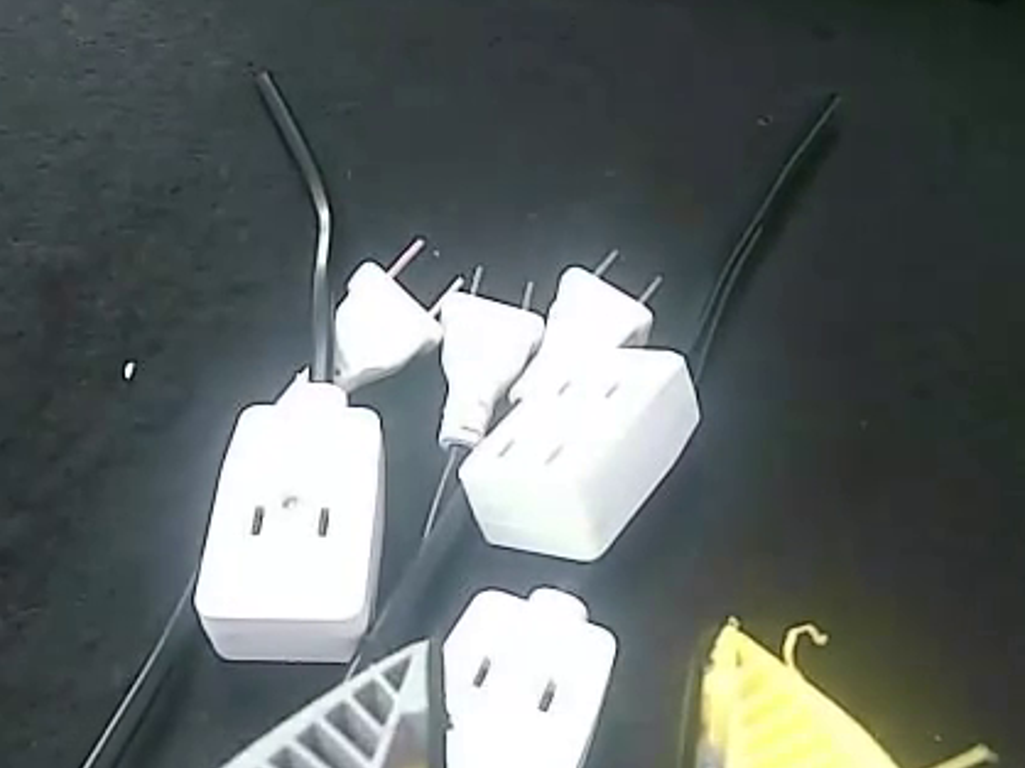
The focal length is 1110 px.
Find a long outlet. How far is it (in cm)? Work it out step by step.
Location: (293, 518)
Opposite edges: (213, 509), (384, 527)
Span in pixels = sqrt((384 - 213)**2 + (527 - 509)**2) = 172 px
True span ~ 3.1 cm
Depth = focal length * true span / span in pixels = 1110 * 3.1 / 172 = 20.0 cm
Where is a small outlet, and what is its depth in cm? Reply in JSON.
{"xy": [513, 764], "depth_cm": 17.6}
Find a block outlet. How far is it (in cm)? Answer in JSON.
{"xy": [577, 445], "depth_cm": 20.9}
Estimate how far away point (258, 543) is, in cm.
20.0
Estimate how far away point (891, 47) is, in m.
0.37
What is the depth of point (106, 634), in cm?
20.9
